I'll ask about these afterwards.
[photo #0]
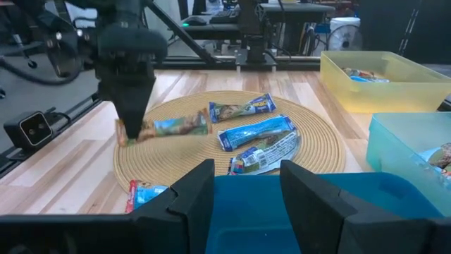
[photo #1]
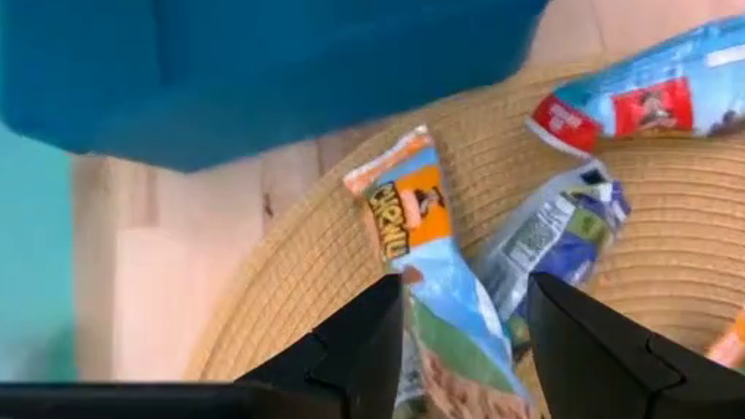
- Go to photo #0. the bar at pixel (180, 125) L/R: Left
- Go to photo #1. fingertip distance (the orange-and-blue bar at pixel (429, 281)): 0.041 m
